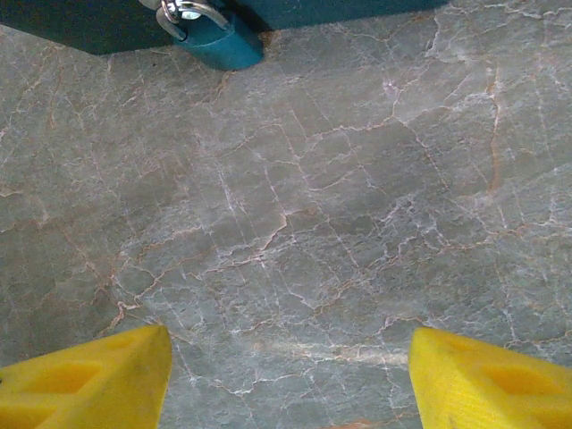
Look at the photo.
shallower of the padlock located at [215, 37] and the spot at [198, 135] ... padlock located at [215, 37]
depth to the spot at [301, 34] (inches) ... 5.3
viewer distance to the spot at [370, 356] (inches) ... 5.7
the spot at [424, 244] z distance from camera (inches) ... 5.1
the spot at [53, 256] depth estimate (inches) ... 7.7
the spot at [444, 256] distance from viewpoint (inches) ... 5.1
Euclidean the spot at [53, 256]–the padlock located at [215, 37] (inches) ... 6.2
camera depth of the spot at [188, 329] (inches) ... 6.8
